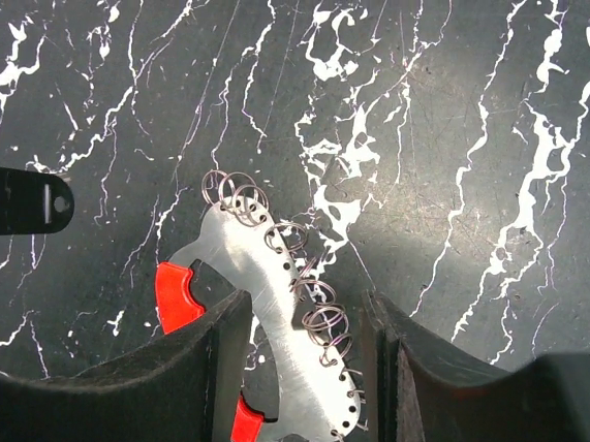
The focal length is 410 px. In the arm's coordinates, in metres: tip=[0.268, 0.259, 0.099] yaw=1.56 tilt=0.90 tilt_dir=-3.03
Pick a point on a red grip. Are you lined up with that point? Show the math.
Red grip: pixel (179, 309)
Going straight down, the gripper lands at: (328, 283)
Gap right in the picture ~ -0.087 m
Gap up in the picture ~ -0.016 m
Picture right, in the arm's axes = (cos(yaw), sin(yaw)) = (cos(1.56), sin(1.56)) = (0.011, 1.000)
Picture up, in the arm's axes = (-sin(yaw), cos(yaw)) = (-1.000, 0.011)
Move = gap right * picture right + gap up * picture up = -0.087 * (0.011, 1.000) + (-0.016) * (-1.000, 0.011) = (0.015, -0.087) m
Goal = tip + move = (0.268, 0.259) + (0.015, -0.087) = (0.283, 0.172) m
Distance to move = sqrt(0.015**2 + (-0.087)**2) = 0.088 m
Lined up (within 0.02 m)? 0.088 >= 0.02, so no
